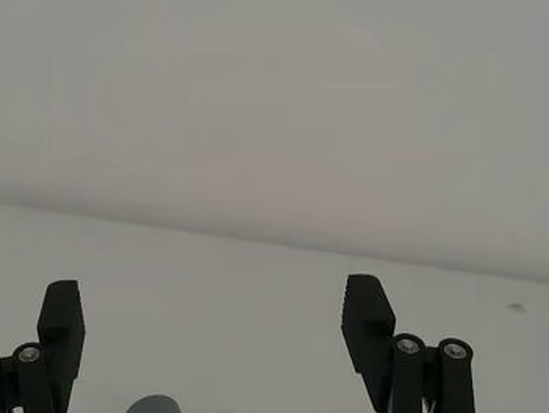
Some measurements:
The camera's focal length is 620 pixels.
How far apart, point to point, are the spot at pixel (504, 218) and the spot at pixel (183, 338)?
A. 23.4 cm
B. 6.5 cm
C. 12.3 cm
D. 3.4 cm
A

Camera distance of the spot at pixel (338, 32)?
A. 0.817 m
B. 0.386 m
B

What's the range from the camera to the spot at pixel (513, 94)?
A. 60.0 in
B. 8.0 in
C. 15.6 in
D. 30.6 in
C

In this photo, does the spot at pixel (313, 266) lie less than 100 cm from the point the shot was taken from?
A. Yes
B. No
A

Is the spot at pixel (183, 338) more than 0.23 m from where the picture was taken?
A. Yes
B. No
A

